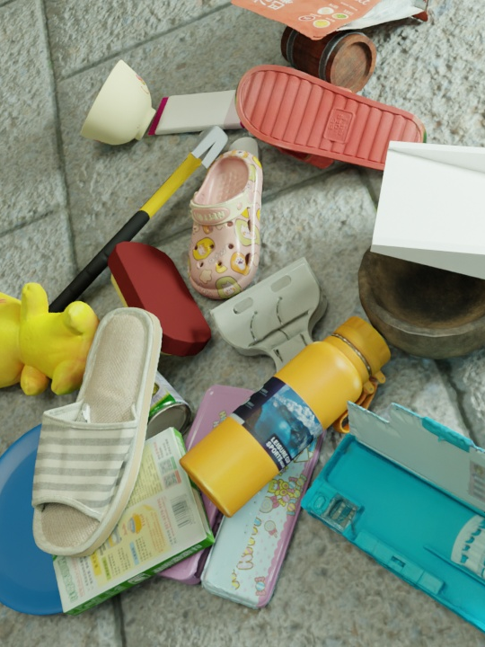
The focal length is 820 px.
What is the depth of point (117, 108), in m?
1.114
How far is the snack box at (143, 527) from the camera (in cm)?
84.8
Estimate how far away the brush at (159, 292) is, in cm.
97.9
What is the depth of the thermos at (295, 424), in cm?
83.1
